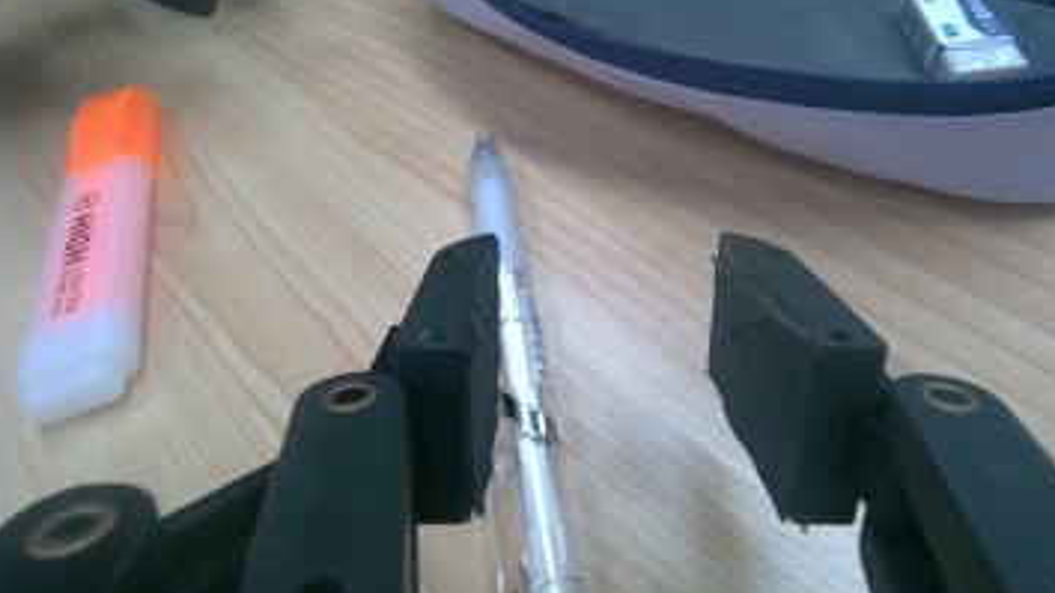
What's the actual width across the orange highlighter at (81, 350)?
0.025 metres
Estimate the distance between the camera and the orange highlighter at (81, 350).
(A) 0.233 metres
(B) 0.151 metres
(B)
